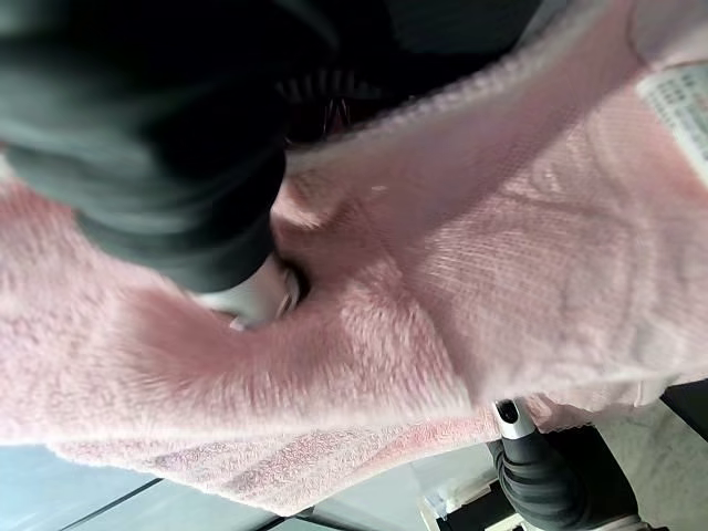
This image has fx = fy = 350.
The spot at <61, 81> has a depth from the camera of 66 millimeters.
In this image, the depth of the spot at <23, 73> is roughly 65 millimeters.
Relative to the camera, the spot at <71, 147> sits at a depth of 81 millimeters.
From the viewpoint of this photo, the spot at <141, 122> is 77 millimeters away.
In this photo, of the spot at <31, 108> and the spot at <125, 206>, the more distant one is the spot at <125, 206>.
